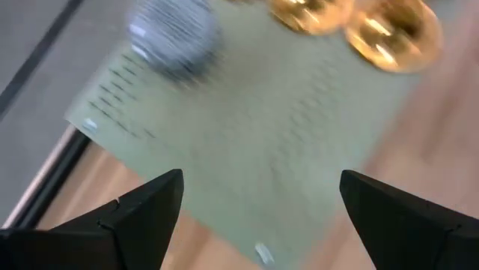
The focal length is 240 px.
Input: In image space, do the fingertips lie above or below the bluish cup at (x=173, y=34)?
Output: below
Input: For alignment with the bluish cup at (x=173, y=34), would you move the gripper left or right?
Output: left
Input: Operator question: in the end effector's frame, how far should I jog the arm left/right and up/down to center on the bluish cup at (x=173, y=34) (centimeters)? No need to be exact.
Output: left 6, then up 6
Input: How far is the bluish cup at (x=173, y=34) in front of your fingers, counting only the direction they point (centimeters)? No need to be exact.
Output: 8
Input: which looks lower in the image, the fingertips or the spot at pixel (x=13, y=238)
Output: the spot at pixel (x=13, y=238)
